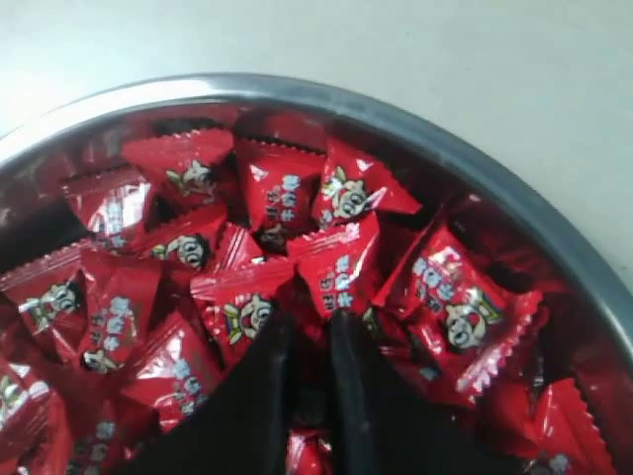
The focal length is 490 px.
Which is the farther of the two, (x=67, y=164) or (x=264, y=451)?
(x=67, y=164)

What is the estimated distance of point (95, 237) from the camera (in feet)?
0.489

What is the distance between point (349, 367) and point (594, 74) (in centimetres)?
12.1

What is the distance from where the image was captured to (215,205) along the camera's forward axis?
145mm

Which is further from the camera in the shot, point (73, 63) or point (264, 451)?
point (73, 63)

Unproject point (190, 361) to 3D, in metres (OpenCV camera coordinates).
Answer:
(-0.032, 0.038, 0.128)

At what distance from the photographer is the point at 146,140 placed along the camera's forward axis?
13.7 centimetres

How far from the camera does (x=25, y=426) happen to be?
12.9 cm

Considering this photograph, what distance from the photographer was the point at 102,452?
123mm

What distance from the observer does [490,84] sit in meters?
0.155

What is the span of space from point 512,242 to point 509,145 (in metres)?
0.045

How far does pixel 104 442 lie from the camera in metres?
0.123

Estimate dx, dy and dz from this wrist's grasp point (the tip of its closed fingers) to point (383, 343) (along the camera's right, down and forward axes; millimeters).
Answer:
(18, 1, 6)

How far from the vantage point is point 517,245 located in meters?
0.117

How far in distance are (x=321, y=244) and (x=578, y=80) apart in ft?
0.310

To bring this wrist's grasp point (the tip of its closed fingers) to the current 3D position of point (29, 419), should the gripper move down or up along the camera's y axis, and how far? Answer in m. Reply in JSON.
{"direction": "down", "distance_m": 0.021}

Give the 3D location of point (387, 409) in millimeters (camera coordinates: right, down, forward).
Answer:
(11, 30, 76)

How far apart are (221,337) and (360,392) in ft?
0.194

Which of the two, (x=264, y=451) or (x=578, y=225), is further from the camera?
(x=578, y=225)

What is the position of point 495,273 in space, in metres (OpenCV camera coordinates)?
(0.044, 0.014, 0.121)

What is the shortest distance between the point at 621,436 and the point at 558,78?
0.101 meters

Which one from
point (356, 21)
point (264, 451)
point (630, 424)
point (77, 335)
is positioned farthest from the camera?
point (356, 21)

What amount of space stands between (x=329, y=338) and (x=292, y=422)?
0.082 feet

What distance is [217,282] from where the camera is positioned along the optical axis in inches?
5.37

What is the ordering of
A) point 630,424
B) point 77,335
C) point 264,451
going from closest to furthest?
point 264,451
point 630,424
point 77,335

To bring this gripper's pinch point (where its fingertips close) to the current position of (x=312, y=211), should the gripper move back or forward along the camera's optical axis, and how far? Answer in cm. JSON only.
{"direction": "forward", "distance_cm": 2.0}

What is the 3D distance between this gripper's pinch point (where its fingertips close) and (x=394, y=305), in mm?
23
